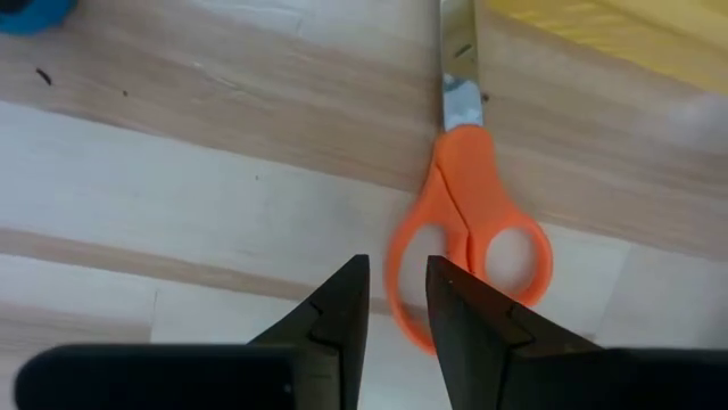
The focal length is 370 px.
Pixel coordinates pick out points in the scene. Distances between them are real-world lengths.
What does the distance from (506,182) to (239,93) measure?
0.284 feet

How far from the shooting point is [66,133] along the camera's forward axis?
101mm

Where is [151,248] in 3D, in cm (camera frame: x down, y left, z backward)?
(1.3, 6.4, -11.2)

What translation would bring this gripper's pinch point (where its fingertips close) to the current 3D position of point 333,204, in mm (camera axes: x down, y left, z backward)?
(-19, 20, -6)

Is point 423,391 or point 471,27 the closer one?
point 471,27

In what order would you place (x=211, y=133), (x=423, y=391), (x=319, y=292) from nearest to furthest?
(x=319, y=292) → (x=211, y=133) → (x=423, y=391)

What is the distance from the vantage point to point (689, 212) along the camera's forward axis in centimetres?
13.2

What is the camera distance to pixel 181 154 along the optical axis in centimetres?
10.6

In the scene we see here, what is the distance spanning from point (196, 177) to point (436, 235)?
7.6cm

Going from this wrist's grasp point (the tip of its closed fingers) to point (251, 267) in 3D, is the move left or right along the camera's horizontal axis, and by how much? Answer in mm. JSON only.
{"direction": "left", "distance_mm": 46}

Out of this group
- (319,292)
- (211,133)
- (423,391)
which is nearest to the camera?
(319,292)

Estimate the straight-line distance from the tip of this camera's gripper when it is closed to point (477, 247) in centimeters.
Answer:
2.7

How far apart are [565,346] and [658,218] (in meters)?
0.105

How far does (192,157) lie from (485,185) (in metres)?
0.088

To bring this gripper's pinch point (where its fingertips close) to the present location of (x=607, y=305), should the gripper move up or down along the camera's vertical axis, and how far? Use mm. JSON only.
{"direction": "down", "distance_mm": 19}

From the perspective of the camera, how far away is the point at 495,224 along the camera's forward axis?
11.7 cm

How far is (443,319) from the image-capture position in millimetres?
87

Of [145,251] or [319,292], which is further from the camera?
[145,251]

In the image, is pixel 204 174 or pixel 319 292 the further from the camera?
pixel 204 174

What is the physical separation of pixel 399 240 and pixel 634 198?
8.4cm

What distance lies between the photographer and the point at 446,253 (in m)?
0.124

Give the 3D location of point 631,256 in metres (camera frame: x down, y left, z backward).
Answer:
(0.018, -0.098, -0.133)

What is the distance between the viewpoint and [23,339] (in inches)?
4.47

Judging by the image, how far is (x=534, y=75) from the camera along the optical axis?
113mm

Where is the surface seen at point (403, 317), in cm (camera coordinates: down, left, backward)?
(3.8, -1.4, -12.6)

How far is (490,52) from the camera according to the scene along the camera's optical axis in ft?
0.358

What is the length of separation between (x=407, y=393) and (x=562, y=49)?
0.418 feet
